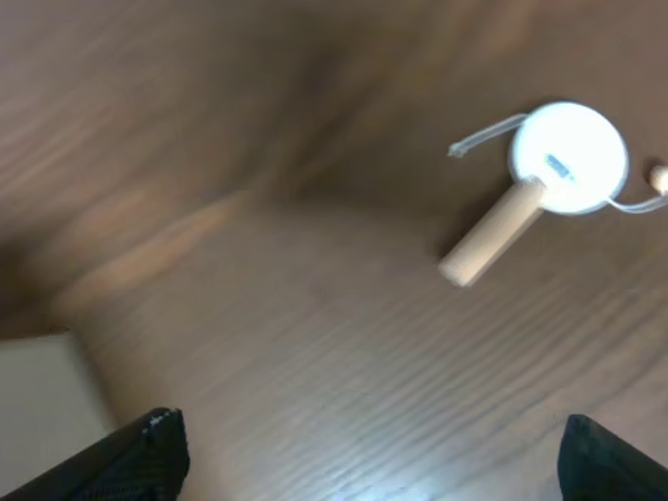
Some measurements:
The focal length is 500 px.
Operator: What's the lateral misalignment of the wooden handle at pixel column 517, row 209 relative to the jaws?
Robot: The lateral move that lines the hand up with the wooden handle at pixel column 517, row 209 is 6.7 cm to the right.
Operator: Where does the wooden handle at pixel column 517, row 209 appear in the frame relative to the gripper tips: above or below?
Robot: The wooden handle at pixel column 517, row 209 appears above the gripper tips in the frame.
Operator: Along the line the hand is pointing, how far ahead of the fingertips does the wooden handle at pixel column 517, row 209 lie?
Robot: To be level with the wooden handle at pixel column 517, row 209, the gripper must still advance 14.6 cm.
